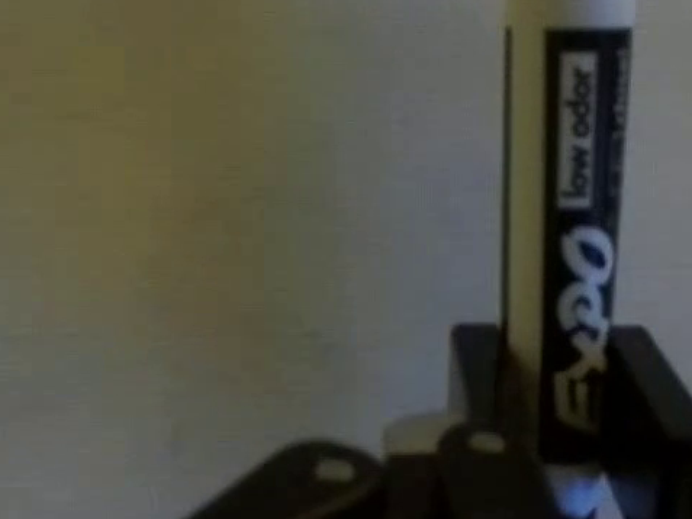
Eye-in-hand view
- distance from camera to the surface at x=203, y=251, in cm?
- 19 centimetres.
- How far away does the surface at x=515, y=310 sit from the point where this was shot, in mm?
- 152 millimetres.
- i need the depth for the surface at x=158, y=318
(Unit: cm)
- 20 centimetres.
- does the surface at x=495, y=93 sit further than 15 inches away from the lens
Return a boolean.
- False
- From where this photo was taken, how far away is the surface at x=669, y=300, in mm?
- 194 millimetres.
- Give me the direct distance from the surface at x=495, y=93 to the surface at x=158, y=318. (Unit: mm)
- 74 millimetres.
